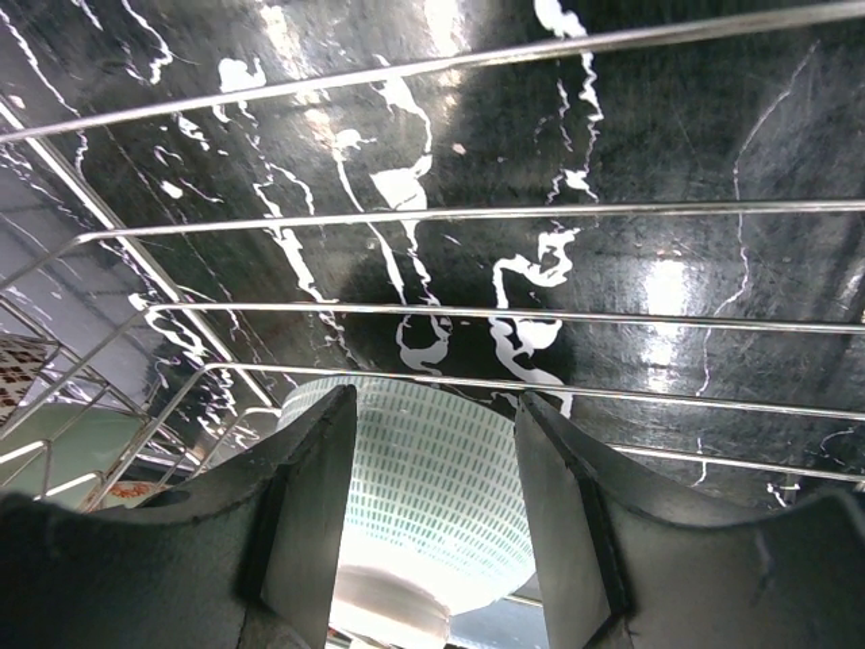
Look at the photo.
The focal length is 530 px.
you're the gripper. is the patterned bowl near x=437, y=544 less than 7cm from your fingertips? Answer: yes
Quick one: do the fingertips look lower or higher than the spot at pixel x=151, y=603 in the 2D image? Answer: higher
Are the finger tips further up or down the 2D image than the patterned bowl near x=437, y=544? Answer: up
